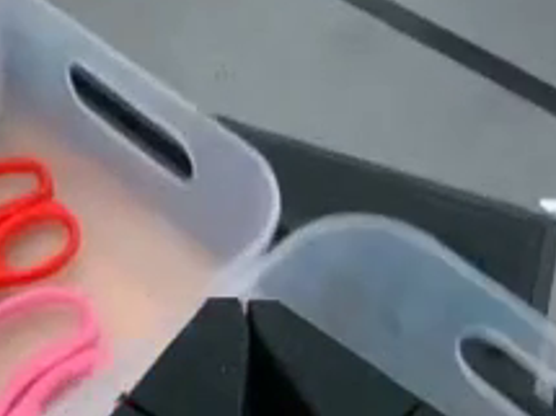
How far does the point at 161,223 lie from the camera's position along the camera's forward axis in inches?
11.69

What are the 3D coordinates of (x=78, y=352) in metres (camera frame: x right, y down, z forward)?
(-0.063, 0.045, 0.256)

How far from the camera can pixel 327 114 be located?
156.4cm

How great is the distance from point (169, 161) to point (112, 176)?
0.04 m

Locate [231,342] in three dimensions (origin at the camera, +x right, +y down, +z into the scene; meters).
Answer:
(-0.005, 0.014, 0.091)

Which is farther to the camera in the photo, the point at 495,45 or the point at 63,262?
the point at 495,45

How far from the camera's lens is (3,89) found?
29.7 centimetres

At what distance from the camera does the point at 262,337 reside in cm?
9.2

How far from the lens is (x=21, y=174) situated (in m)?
0.30

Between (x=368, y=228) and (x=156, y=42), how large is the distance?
1507 millimetres

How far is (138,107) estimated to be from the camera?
24.6 cm

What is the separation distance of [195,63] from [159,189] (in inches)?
54.01

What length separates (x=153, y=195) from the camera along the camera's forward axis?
29.3 centimetres

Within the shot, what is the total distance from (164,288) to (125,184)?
44 millimetres

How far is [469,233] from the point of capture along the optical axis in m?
0.81

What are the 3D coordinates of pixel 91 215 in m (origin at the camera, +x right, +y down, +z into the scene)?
(-0.067, 0.003, 0.294)

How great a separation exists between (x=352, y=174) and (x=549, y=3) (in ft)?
3.82

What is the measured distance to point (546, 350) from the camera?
20.3 cm
